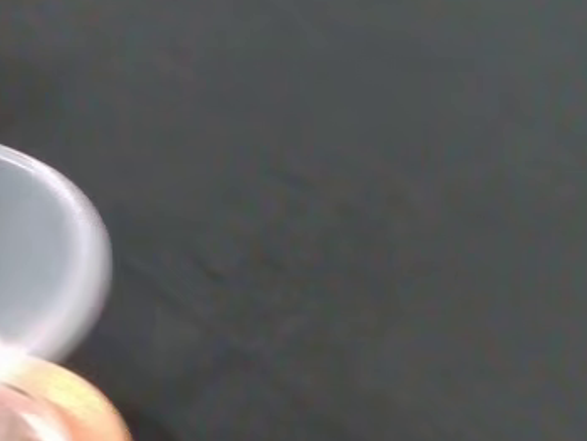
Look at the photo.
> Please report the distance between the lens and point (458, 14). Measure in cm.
Around 43.5cm.
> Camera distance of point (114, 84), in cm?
Close to 39.6cm.
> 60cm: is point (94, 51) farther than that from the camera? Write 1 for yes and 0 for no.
0
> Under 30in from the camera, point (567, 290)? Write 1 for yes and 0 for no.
1
